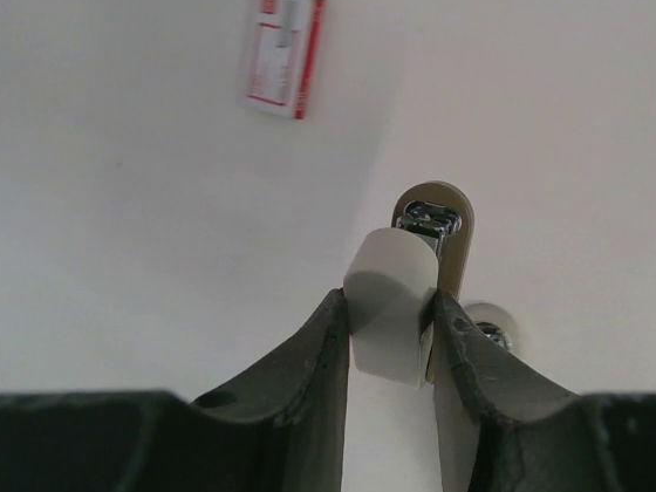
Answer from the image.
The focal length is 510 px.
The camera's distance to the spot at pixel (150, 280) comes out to 39.4 cm.
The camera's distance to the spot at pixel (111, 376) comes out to 43.9 cm.
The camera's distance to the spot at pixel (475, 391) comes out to 7.3 cm.
